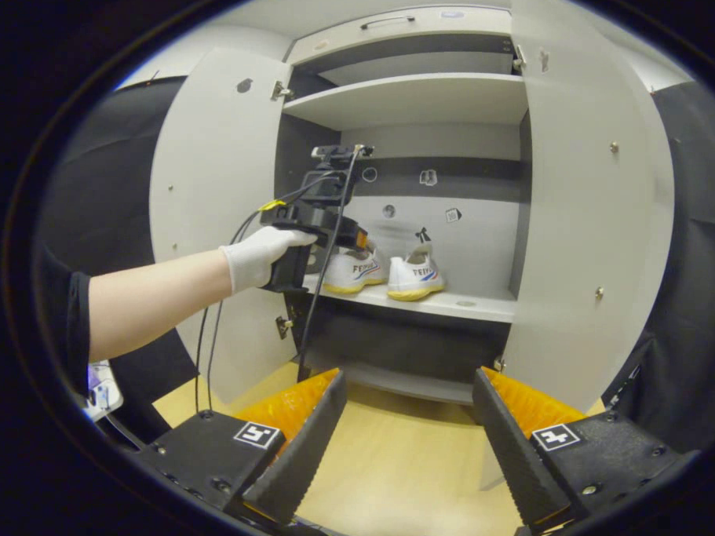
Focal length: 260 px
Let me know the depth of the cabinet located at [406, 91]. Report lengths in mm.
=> 355 millimetres.
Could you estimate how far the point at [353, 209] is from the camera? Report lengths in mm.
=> 707 millimetres.
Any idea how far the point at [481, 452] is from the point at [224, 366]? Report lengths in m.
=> 0.533 metres.
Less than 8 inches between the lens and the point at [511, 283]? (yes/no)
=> No.
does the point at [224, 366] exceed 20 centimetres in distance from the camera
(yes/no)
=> Yes.
